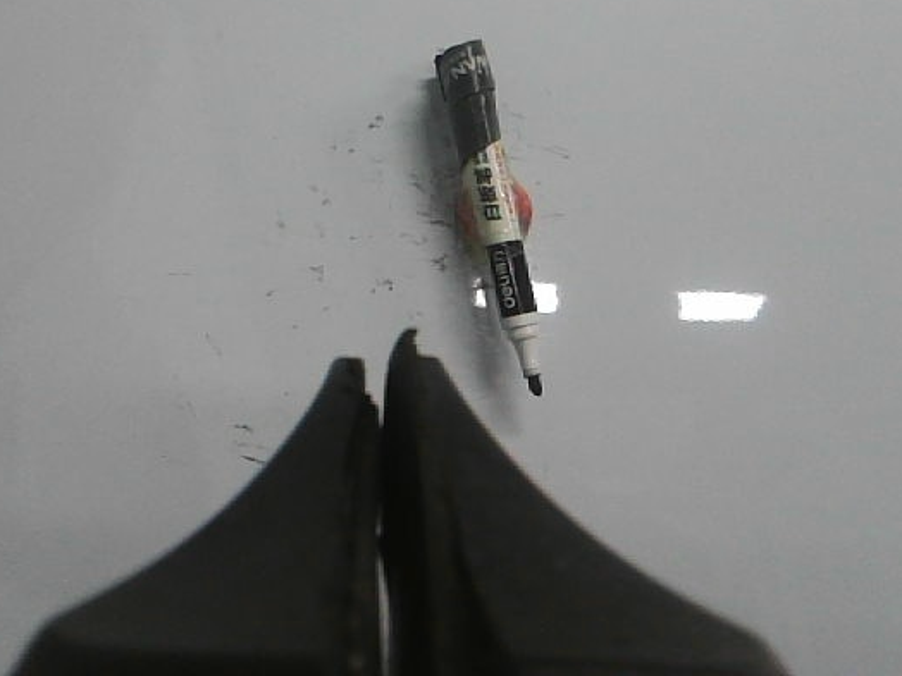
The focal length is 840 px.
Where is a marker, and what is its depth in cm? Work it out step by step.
Position in the image: (463, 69)
Edges: (458, 45), (539, 394)
Apparent size = sqrt((539 - 458)^2 + (394 - 45)^2) = 358 px
Real size ≈ 14.0 cm
Distance = focal length * real size / apparent size = 840 * 14.0 / 358 = 32.8 cm
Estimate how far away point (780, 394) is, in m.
0.334
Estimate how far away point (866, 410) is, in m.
0.332
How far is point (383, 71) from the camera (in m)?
0.362
